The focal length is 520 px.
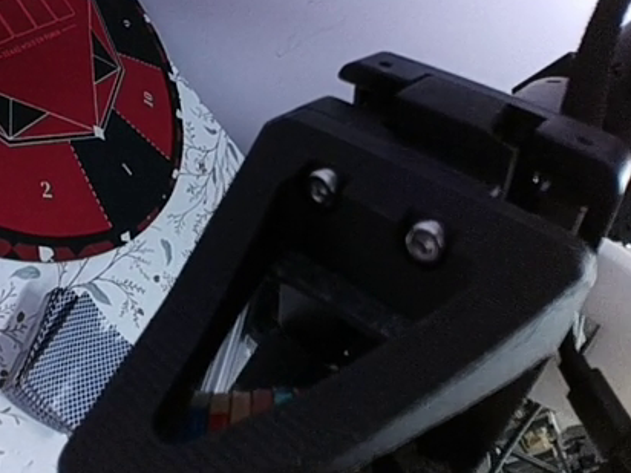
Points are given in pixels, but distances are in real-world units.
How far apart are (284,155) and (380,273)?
0.027 m

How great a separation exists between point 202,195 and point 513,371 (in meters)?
0.536

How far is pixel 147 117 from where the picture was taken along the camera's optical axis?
1.773 feet

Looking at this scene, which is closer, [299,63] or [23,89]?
[23,89]

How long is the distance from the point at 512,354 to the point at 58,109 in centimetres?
45.4

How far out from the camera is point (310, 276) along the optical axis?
0.096 meters

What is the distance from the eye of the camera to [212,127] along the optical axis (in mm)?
666

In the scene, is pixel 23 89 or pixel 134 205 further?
pixel 134 205

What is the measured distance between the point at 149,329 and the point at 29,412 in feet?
0.929

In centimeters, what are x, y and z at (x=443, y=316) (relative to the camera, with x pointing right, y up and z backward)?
(1.7, -1.1, -6.9)

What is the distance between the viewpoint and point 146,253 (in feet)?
1.517

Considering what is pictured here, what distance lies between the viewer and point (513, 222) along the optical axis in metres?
0.075

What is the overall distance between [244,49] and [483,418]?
25.88 inches

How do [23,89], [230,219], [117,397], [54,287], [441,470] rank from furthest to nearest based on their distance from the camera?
[23,89]
[54,287]
[441,470]
[230,219]
[117,397]

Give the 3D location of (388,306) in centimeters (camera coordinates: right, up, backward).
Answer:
(1.3, -1.2, -9.0)

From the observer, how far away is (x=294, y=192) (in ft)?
0.297

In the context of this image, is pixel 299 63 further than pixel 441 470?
Yes

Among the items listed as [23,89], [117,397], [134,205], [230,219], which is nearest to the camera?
[117,397]

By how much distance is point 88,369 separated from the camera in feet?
1.054

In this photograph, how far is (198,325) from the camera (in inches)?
2.92

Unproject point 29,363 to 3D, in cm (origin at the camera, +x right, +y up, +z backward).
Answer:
(-17.0, -8.1, -27.8)

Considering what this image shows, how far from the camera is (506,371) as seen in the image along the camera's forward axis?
0.244 feet

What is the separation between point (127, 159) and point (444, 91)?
0.442 m
